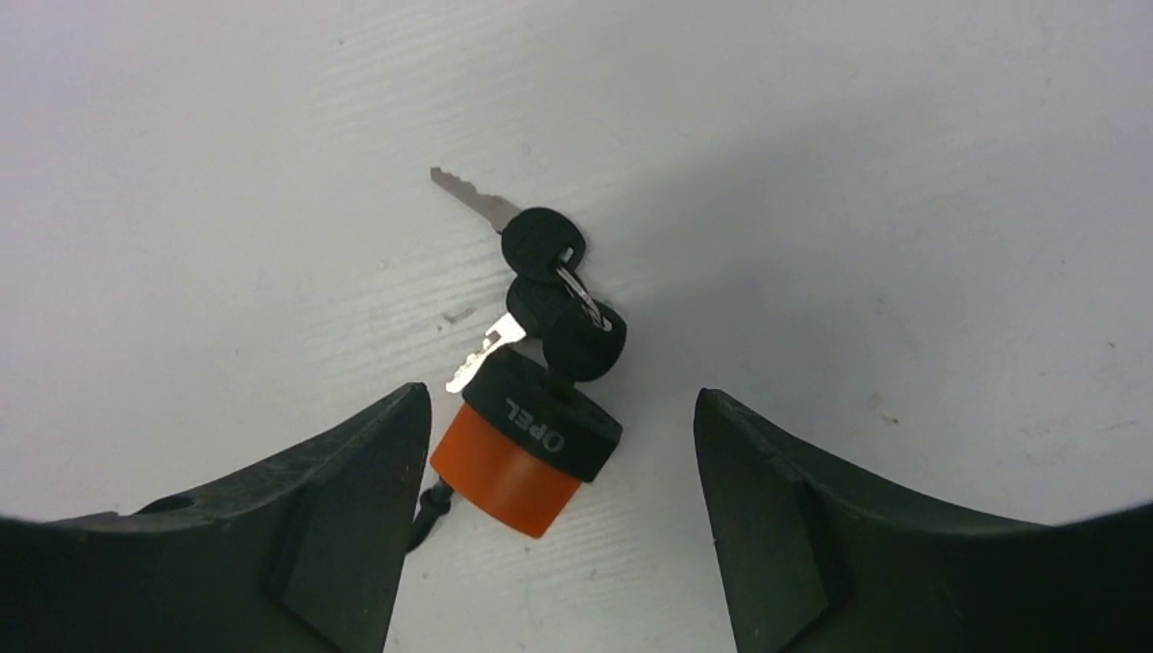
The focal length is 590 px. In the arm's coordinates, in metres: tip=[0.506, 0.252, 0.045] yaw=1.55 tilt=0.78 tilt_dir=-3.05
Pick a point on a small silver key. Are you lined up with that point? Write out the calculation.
Small silver key: at (506, 332)
Where the gripper would land if lowered straight down: (568, 382)
Error right in the image ~ -0.020 m
Error up in the image ~ 0.013 m
Image right, in the arm's axes = (cos(yaw), sin(yaw)) = (cos(1.55), sin(1.55)) = (0.021, 1.000)
Image up, in the arm's axes = (-sin(yaw), cos(yaw)) = (-1.000, 0.021)
Move = error right * image right + error up * image up = -0.020 * (0.021, 1.000) + 0.013 * (-1.000, 0.021) = (-0.013, -0.020) m
Target = tip + move = (0.506, 0.252) + (-0.013, -0.020) = (0.493, 0.232) m
Distance to move = sqrt((-0.013)**2 + (-0.020)**2) = 0.024 m
Lined up (within 0.02 m)? 0.024 >= 0.02, so no
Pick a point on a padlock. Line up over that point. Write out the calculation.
Padlock: at (530, 441)
Where the gripper would land if lowered straight down: (568, 382)
Error right in the image ~ -0.010 m
Error up in the image ~ -0.015 m
Image right, in the arm's axes = (cos(yaw), sin(yaw)) = (cos(1.55), sin(1.55)) = (0.021, 1.000)
Image up, in the arm's axes = (-sin(yaw), cos(yaw)) = (-1.000, 0.021)
Move = error right * image right + error up * image up = -0.010 * (0.021, 1.000) + (-0.015) * (-1.000, 0.021) = (0.015, -0.010) m
Target = tip + move = (0.506, 0.252) + (0.015, -0.010) = (0.521, 0.242) m
Distance to move = sqrt(0.015**2 + (-0.010)**2) = 0.018 m
Lined up to begin with (within 0.02 m)? 0.018 < 0.02, so yes
